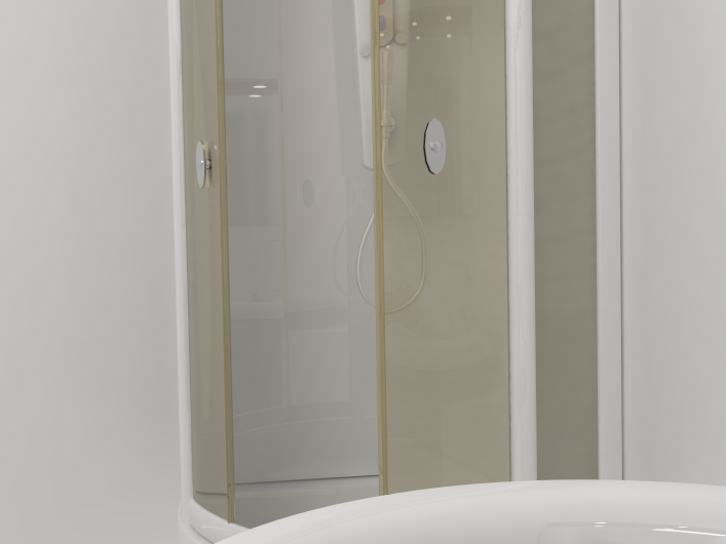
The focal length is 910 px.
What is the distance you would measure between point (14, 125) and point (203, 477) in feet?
3.68

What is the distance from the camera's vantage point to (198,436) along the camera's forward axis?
7.13 ft

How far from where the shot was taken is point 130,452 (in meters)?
2.57

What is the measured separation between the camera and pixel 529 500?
1042 millimetres

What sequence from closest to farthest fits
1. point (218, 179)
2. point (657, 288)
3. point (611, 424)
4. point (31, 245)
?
point (657, 288), point (611, 424), point (218, 179), point (31, 245)

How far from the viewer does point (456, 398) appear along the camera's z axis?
1.82 metres

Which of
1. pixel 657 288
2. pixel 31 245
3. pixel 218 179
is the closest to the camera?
pixel 657 288

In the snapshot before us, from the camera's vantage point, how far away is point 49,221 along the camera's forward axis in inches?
98.7

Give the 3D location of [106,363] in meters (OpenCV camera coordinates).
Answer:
(-0.73, 0.26, 2.55)

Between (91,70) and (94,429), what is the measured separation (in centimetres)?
101

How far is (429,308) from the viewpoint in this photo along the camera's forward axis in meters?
1.81

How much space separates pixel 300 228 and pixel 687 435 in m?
1.29

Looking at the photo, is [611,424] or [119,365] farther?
[119,365]

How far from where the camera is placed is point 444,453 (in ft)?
5.98

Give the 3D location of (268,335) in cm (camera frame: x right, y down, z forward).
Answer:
(-27, 18, 262)

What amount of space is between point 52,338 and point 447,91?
4.51 ft

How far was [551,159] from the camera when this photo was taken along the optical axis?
1.84 metres

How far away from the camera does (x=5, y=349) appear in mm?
2495

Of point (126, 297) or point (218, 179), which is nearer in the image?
point (218, 179)

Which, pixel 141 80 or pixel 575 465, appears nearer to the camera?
pixel 575 465

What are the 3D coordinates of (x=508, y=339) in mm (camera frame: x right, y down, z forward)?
(290, 134, 1829)

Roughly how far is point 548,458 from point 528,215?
0.49 m

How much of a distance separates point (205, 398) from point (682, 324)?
1.06 meters
